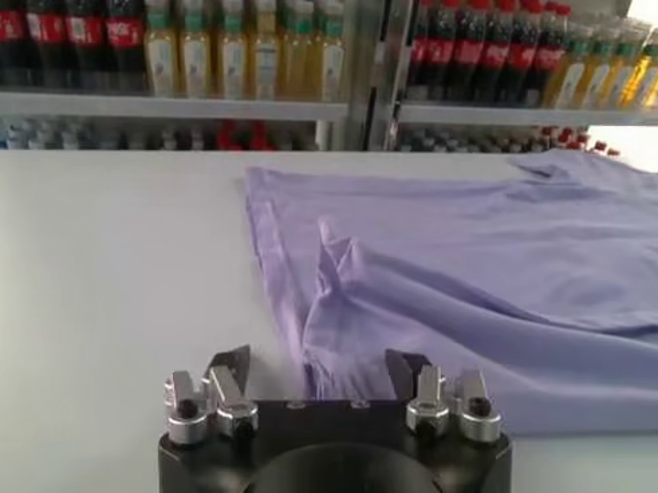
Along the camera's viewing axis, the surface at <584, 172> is 552 millimetres out.
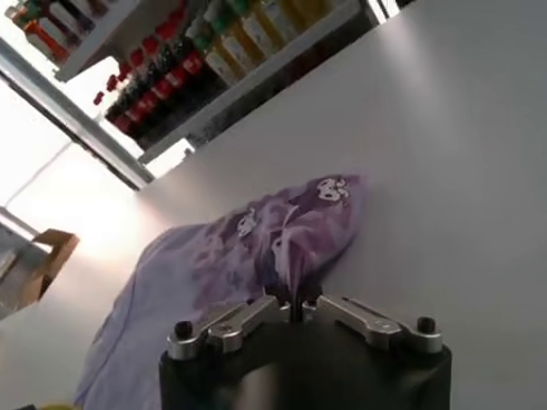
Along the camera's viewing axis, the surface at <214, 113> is 1151 millimetres out.
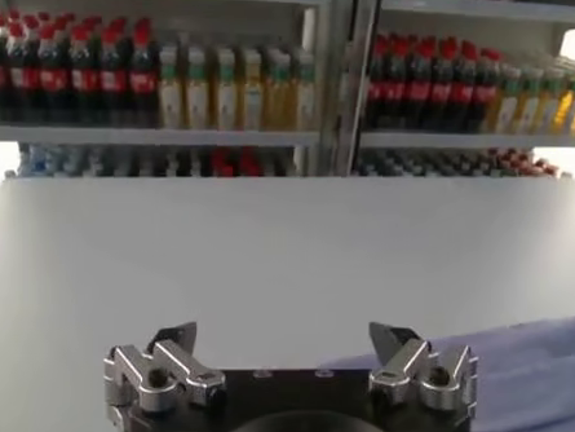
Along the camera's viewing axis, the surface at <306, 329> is 378 millimetres out.
